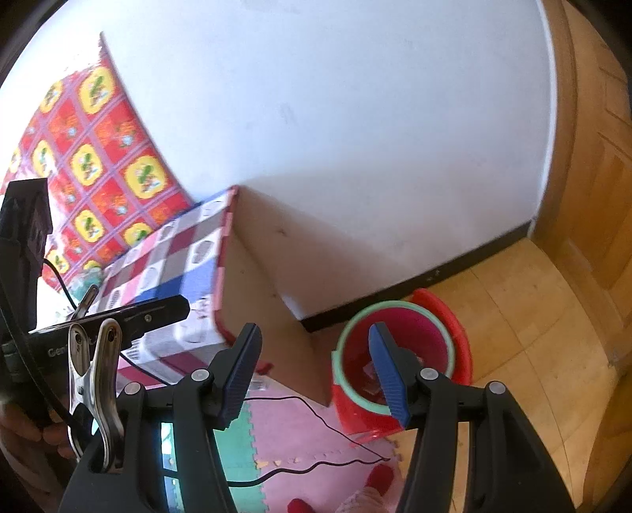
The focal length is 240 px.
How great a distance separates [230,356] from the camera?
0.286ft

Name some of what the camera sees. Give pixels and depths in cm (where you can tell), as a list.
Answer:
- checked box (178,268): 39.1 cm
- cable (316,465)
- bin (426,335): 53.0 cm
- mat (292,434): 80.6 cm

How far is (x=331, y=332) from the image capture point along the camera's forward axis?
107.3 cm

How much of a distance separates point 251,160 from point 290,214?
0.188 meters

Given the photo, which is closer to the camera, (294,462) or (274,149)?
(274,149)

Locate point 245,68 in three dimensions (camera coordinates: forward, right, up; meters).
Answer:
(0.370, -0.150, 0.414)

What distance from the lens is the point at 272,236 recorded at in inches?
27.42

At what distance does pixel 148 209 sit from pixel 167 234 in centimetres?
13.0

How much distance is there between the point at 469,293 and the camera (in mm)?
968

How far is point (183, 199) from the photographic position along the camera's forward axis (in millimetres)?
555

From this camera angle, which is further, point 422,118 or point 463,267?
point 463,267

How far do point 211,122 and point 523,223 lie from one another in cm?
141.7

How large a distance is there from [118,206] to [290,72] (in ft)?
1.868

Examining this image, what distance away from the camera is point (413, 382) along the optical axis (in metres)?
0.071

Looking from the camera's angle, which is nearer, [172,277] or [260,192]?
[172,277]

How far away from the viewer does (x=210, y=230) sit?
0.435 m

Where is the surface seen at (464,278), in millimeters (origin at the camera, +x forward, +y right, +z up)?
(1019, 712, -62)

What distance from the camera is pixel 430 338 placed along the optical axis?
51.7 centimetres
